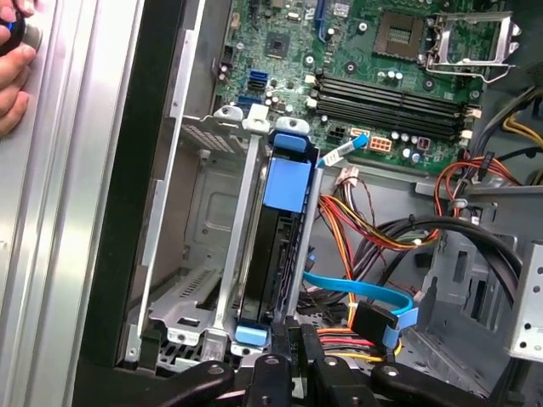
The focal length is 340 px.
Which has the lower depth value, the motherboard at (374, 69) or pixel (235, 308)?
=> Looks like pixel (235, 308).
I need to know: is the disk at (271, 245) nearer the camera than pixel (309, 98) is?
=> Yes.
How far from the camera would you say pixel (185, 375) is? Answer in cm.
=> Pixel (185, 375) sits about 10.0 centimeters away.
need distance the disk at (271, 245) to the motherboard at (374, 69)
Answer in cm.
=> 22.1 centimeters or so.
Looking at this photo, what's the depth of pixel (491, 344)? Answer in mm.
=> Roughly 235 millimeters.
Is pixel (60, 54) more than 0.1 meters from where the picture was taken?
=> Yes.
